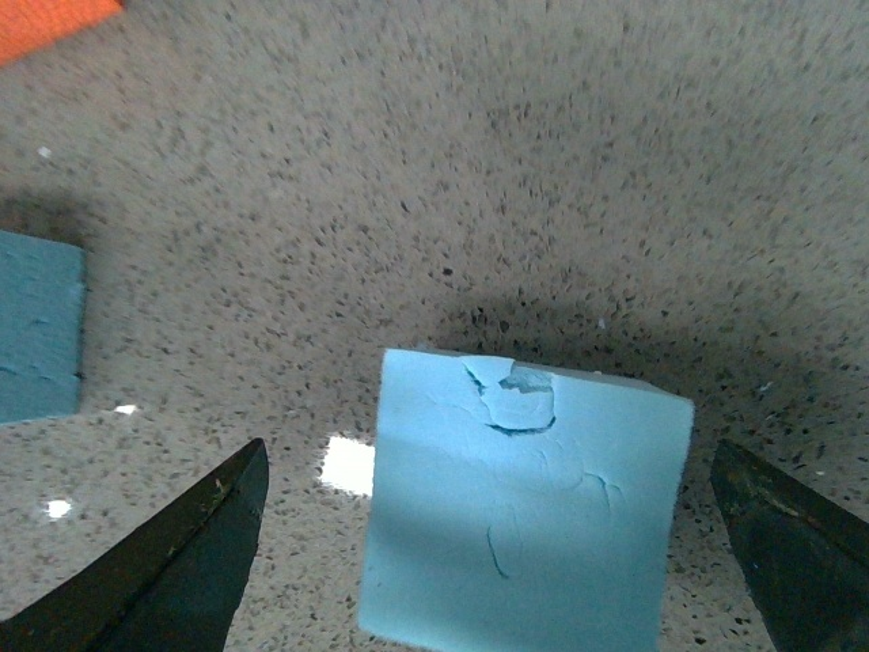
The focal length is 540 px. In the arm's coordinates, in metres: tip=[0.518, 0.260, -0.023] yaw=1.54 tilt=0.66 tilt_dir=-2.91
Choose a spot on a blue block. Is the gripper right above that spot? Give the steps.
Blue block: at (526, 478)
Spot straight below the gripper: (479, 452)
Offset right in the picture ≈ 0.009 m
Offset up in the picture ≈ -0.005 m
Picture right, in the arm's axes = (cos(yaw), sin(yaw)) = (cos(1.54), sin(1.54)) = (0.031, 1.000)
Picture up, in the arm's axes = (-sin(yaw), cos(yaw)) = (-1.000, 0.031)
Move = offset right × picture right + offset up × picture up = 0.009 × (0.031, 1.000) + (-0.005) × (-1.000, 0.031) = (0.005, 0.009) m
Goal = tip + move = (0.518, 0.260) + (0.005, 0.009) = (0.523, 0.269) m
Distance to move = √(0.005² + 0.009²) = 0.010 m
Lined up (within 0.02 m)? 0.010 < 0.02, so yes
